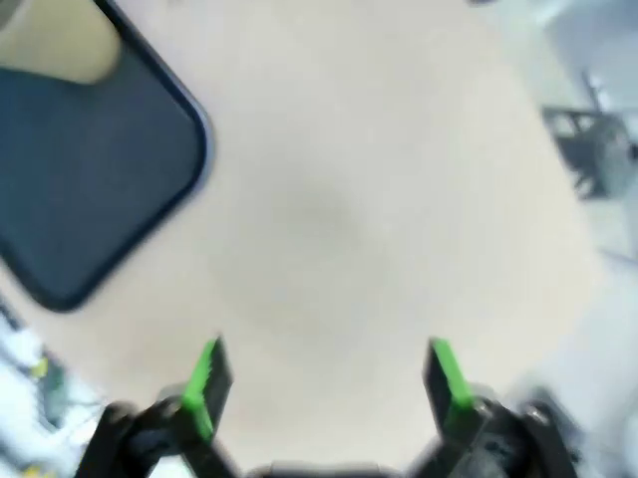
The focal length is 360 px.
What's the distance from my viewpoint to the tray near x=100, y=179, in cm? Estimated at 28.1 centimeters.
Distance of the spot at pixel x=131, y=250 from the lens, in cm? About 30.1 centimeters from the camera.
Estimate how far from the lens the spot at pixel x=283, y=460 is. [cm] The depth is 39.5 centimeters.
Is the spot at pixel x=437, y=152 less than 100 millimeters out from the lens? No.
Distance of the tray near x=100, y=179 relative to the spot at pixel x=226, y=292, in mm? About 159 millimeters apart.
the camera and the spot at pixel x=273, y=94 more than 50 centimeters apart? No.
